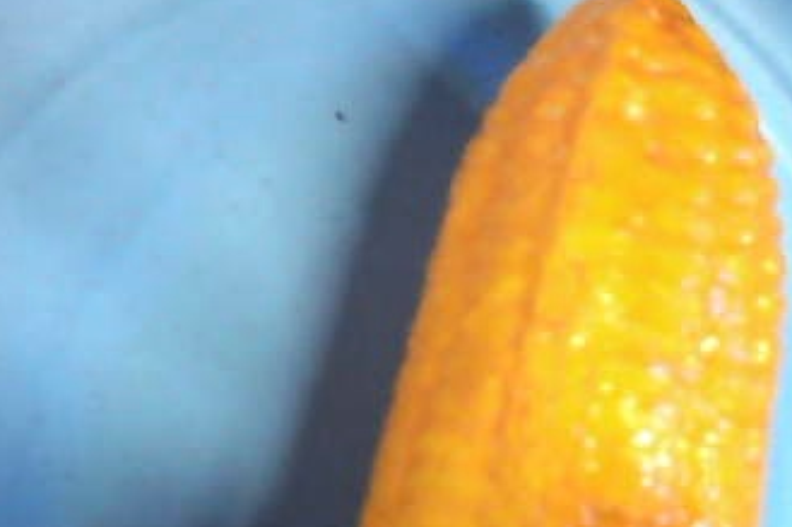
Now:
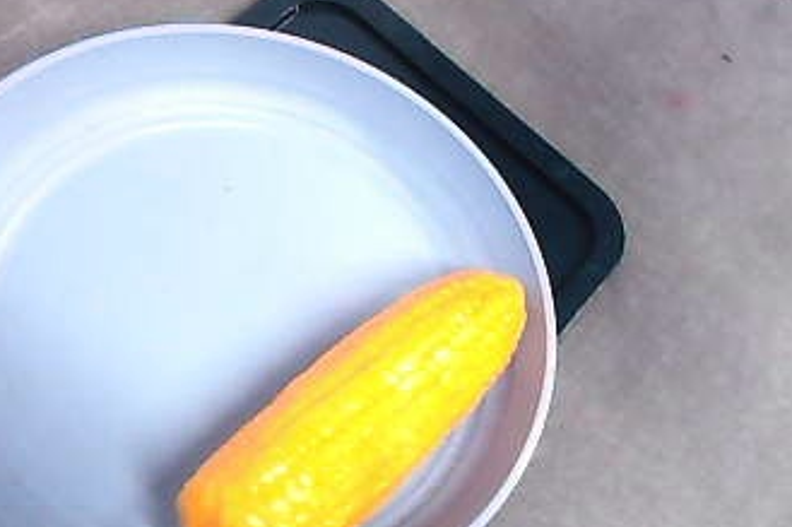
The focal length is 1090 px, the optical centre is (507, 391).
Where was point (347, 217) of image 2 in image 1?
out of view
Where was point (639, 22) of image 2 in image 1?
out of view
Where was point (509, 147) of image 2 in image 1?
out of view
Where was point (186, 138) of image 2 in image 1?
out of view
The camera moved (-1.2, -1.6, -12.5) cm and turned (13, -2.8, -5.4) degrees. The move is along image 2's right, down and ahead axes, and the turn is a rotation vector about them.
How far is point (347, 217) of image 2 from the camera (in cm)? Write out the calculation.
In image 1: out of view, so can't triangulate
Depth ≈ 39.5 cm
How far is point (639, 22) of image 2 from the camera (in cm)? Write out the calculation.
In image 1: out of view, so can't triangulate
Depth ≈ 47.5 cm
